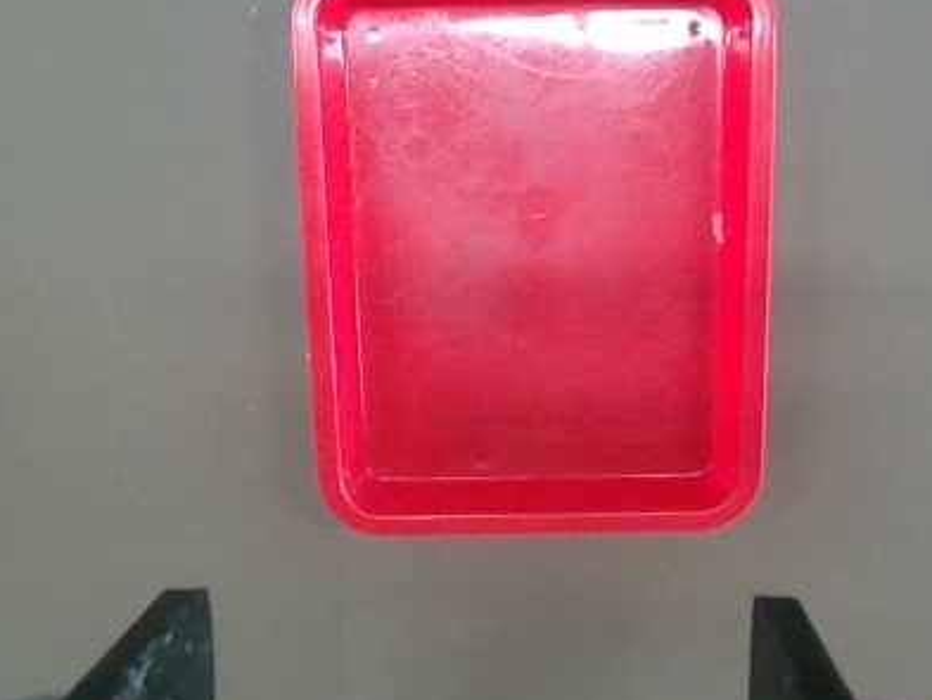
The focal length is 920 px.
- jaw tips to the red tray at pixel (532, 243) forward along the gripper's axis: 15 inches.
- Image up/down needed from the gripper's centerline for the red tray at pixel (532, 243): Up.
